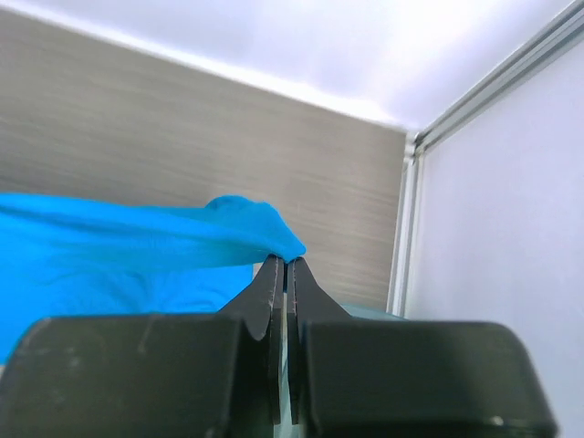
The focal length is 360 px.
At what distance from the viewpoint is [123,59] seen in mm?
589

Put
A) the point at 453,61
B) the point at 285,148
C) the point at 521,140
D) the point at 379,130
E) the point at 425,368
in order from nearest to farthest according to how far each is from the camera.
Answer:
1. the point at 425,368
2. the point at 521,140
3. the point at 453,61
4. the point at 285,148
5. the point at 379,130

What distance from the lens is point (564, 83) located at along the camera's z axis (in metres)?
0.43

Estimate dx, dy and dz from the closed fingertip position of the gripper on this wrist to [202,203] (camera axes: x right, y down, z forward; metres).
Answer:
(-0.140, -0.042, 0.410)

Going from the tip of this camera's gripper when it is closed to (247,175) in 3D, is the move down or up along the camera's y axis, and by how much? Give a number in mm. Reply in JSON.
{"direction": "up", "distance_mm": 88}

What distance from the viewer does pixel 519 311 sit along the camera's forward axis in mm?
411

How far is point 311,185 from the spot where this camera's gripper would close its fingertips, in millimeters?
467

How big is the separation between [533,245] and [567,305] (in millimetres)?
79

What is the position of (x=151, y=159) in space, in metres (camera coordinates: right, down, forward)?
(-0.222, -0.093, 0.558)

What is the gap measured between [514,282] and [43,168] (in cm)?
65.9

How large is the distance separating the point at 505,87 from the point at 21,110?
0.72 meters

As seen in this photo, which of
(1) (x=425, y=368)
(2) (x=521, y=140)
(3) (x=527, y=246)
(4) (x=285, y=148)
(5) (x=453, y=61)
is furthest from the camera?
(4) (x=285, y=148)

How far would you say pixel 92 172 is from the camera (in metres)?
0.53

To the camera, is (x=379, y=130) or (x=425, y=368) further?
(x=379, y=130)

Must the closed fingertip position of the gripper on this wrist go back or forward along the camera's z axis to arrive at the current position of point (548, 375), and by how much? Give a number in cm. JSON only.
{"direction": "forward", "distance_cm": 21.1}

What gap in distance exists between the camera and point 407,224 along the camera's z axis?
639 mm

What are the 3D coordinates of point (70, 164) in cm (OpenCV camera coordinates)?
(-33.3, -8.1, 52.9)

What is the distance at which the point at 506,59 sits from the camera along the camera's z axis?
1.655 feet

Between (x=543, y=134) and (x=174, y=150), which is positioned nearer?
(x=543, y=134)

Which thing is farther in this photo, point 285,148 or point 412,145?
point 412,145

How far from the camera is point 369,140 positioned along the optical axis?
0.66 metres

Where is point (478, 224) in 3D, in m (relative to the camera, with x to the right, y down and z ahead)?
(0.267, 0.009, 0.512)

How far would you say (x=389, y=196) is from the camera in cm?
63.7

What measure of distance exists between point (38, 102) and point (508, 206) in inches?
27.40

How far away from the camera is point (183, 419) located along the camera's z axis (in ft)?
0.10

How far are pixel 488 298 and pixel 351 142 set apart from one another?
33.9 cm

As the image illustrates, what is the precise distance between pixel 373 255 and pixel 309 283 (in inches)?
20.30
